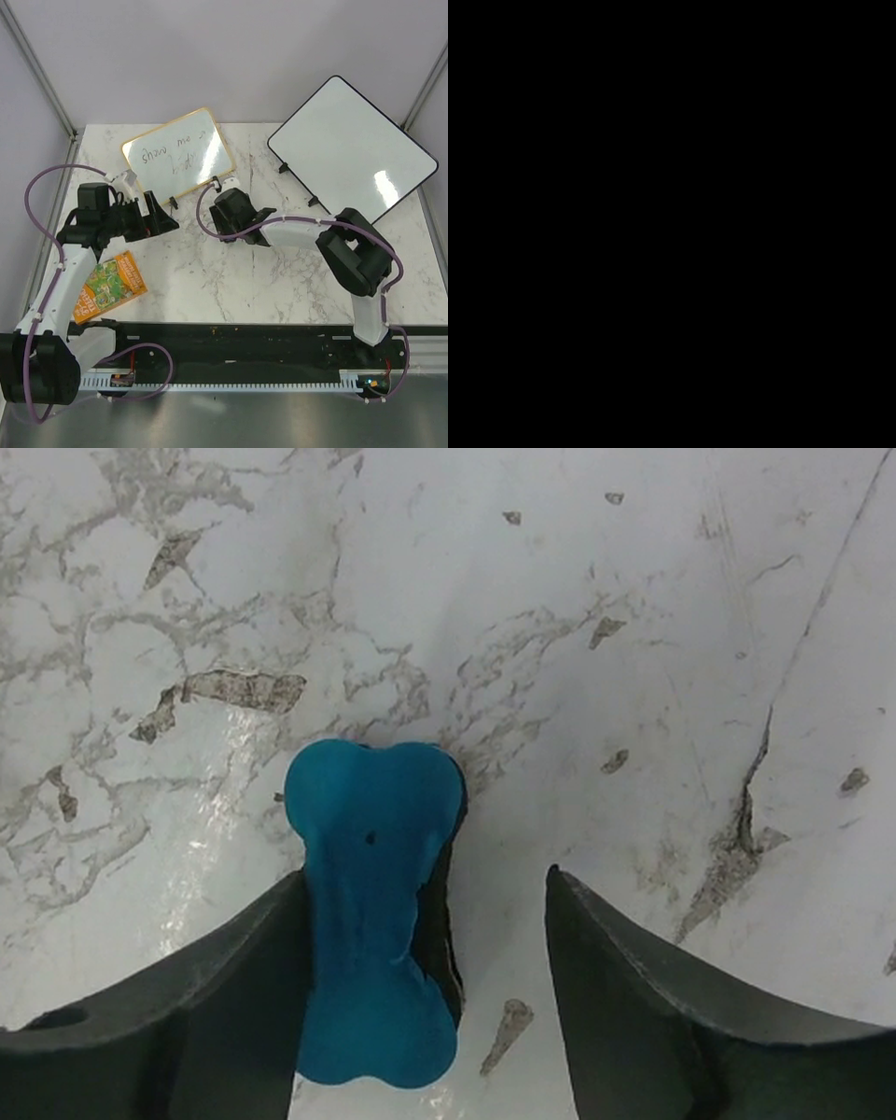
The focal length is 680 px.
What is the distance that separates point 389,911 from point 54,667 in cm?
9.5

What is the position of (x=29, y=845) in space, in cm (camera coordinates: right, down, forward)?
(-9.9, 1.5, 15.6)

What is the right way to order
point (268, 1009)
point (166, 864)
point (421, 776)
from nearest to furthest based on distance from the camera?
point (268, 1009)
point (421, 776)
point (166, 864)

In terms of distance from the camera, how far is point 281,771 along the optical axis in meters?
0.156

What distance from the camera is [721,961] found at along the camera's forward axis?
0.530 feet

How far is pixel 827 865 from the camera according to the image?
160mm

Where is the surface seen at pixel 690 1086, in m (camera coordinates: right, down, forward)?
(0.023, 0.029, 0.065)

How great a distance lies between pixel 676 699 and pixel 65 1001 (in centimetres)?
16.2

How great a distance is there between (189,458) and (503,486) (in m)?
0.070

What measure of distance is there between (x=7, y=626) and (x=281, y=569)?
0.064m

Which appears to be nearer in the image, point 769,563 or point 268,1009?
point 268,1009

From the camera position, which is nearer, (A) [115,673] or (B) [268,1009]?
(B) [268,1009]

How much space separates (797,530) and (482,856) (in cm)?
10.3

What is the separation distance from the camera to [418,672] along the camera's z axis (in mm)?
155

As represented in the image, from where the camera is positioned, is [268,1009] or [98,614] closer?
[268,1009]

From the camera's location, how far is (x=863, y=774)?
0.520ft

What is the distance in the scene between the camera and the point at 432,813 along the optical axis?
5.41 inches

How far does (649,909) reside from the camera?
0.526ft

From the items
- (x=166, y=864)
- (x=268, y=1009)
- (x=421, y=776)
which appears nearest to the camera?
(x=268, y=1009)

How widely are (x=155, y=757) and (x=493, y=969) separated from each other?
0.307ft

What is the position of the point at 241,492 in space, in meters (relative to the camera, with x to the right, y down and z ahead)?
(-0.046, -0.065, 0.151)

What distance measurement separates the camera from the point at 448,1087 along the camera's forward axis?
163mm

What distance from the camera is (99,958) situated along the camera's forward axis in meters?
0.159
